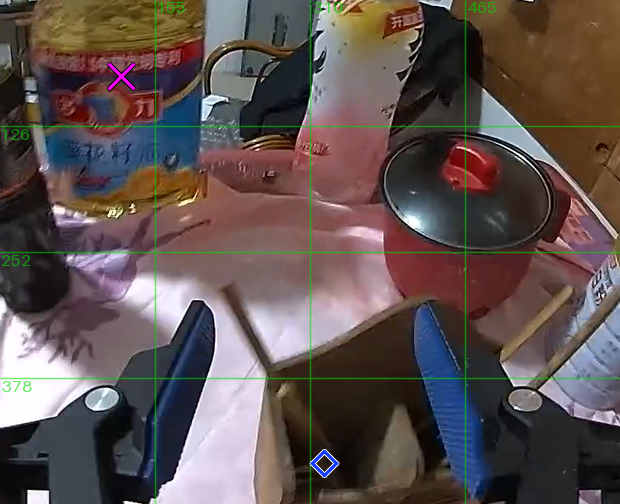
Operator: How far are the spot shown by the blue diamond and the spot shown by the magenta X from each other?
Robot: 31.8 cm.
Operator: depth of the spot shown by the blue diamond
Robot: 25.0 cm.
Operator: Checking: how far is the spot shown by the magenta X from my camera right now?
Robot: 32.8 cm.
